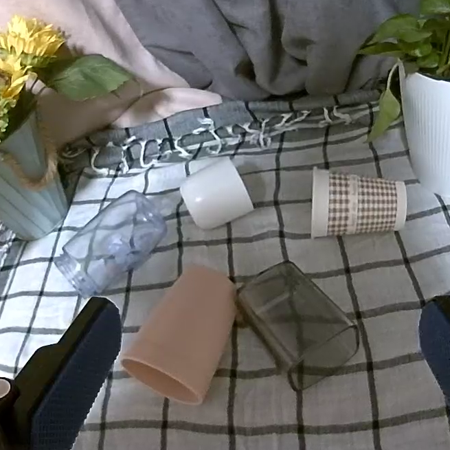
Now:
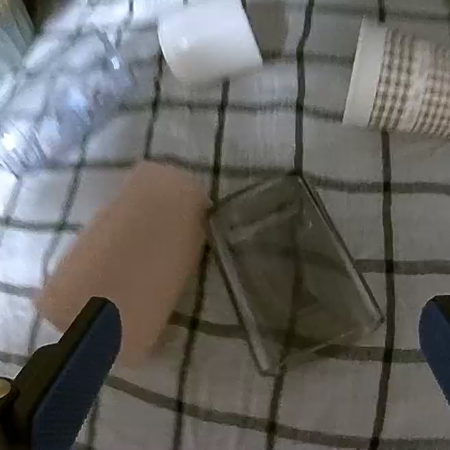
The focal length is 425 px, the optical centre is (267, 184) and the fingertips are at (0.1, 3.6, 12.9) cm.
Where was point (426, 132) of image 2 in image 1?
[366, 230]
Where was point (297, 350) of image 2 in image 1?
[308, 376]
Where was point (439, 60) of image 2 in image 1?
[364, 182]
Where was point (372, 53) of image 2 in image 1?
[322, 186]
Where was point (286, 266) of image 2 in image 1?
[291, 326]
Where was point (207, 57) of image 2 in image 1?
[216, 205]
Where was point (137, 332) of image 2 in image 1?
[193, 382]
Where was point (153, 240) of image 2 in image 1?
[204, 312]
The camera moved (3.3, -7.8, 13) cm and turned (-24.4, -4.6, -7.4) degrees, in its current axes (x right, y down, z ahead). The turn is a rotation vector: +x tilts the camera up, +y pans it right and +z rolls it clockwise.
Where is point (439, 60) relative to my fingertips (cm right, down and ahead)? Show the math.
Same point in image 1: (364, 182)
Lens distortion: too large to triangulate
Estimated depth ≈ 22.8 cm
Right of the camera ≈ 10.1 cm
Down from the camera ≈ -7.3 cm
Offset = (right, down, depth) - fingertips = (10.1, -7.3, 22.8) - (0.1, 3.6, 12.9) = (10.0, -10.9, 9.9) cm
If I closed now, would that point be between the fingertips? no
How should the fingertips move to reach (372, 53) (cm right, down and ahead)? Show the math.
Same point in image 1: (322, 186)
Lens distortion: too large to triangulate
Estimated depth ≈ 22.8 cm
Right of the camera ≈ 6.0 cm
Down from the camera ≈ -7.4 cm
Offset = (right, down, depth) - fingertips = (6.0, -7.4, 22.8) - (0.1, 3.6, 12.9) = (5.9, -11.0, 9.9) cm
If I closed now, would that point be between the fingertips? no
